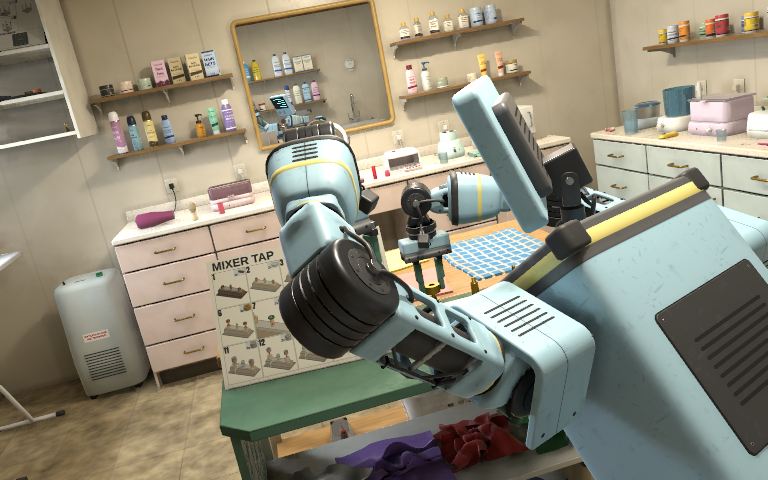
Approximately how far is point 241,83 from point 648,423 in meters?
3.298

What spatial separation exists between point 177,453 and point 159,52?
84.70 inches

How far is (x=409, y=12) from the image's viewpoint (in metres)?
3.804

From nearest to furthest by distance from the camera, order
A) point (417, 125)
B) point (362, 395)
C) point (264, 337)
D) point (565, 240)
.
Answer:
point (565, 240), point (362, 395), point (264, 337), point (417, 125)

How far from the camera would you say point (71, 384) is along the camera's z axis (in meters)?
3.775

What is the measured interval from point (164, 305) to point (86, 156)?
998 mm

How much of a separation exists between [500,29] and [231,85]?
1.670 metres

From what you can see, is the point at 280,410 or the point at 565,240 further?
the point at 280,410

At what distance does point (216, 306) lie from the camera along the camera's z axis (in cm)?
148.5

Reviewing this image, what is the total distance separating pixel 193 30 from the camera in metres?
3.573

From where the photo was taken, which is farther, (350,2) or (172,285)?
(350,2)

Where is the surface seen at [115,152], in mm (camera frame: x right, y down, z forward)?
(-1523, -496, 3622)

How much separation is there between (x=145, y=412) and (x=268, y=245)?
1.044 metres

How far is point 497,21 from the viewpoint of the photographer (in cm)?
384.9

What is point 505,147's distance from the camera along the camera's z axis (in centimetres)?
87.5

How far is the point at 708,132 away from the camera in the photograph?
113.36 inches

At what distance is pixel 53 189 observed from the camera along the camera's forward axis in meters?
3.594

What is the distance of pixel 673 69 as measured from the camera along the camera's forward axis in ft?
11.863

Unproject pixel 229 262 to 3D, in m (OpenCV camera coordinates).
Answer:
(-0.366, 0.053, 1.514)

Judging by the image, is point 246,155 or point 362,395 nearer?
point 362,395

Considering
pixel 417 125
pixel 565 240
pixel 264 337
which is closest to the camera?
pixel 565 240

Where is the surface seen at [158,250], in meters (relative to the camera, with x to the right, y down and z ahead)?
(-1.159, 0.054, 3.282)

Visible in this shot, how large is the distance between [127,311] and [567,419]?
123.66 inches
